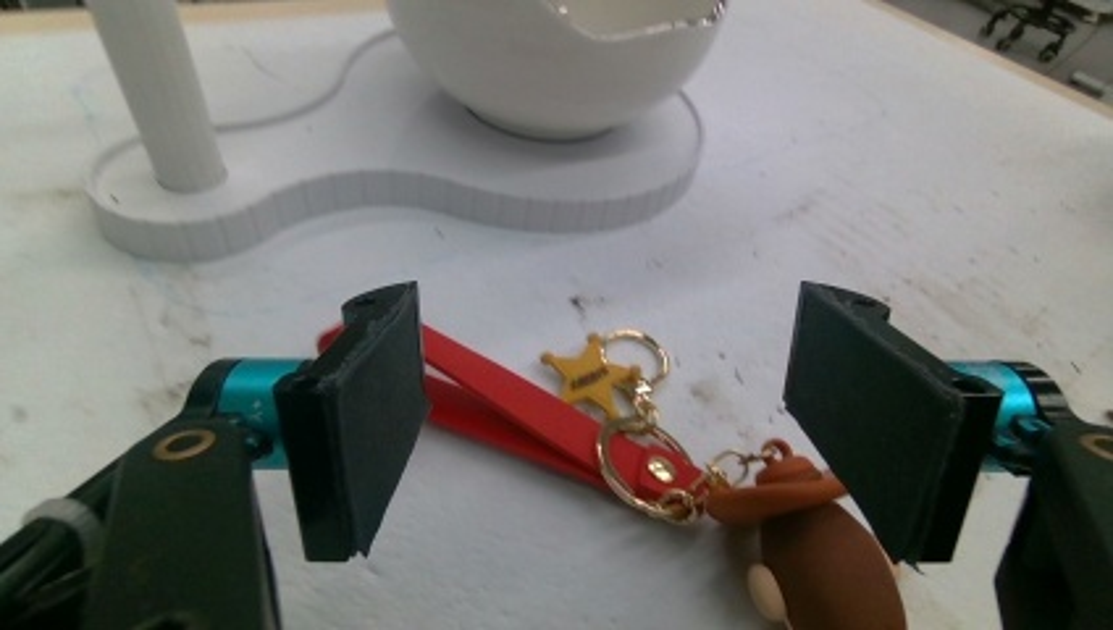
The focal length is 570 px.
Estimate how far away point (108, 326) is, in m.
0.160
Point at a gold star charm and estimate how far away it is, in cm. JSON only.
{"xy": [591, 376], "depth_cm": 17.4}
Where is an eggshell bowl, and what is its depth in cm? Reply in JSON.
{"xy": [557, 69], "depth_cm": 19.6}
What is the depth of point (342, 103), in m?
0.240
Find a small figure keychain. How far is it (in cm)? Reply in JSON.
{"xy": [820, 581], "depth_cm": 12.4}
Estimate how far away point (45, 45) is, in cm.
25.5
